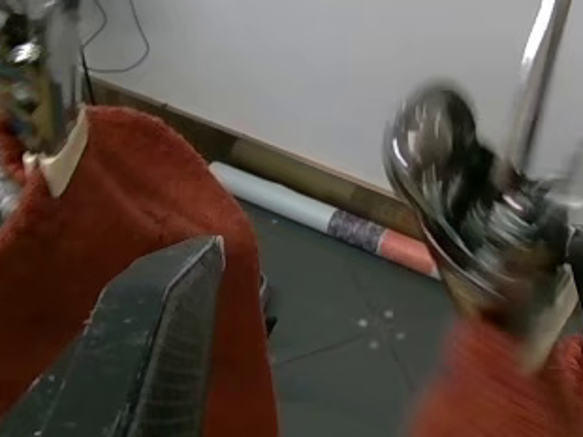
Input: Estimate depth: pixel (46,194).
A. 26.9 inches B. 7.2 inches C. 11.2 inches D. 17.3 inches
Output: B
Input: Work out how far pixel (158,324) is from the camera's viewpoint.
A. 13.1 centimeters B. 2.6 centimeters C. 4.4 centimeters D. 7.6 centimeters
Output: D
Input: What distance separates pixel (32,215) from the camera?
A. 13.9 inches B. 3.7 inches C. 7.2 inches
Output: C
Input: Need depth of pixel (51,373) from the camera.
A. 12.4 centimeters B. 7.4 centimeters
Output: B
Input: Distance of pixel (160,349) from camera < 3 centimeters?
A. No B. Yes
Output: A
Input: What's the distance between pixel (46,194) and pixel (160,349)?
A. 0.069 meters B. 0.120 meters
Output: B
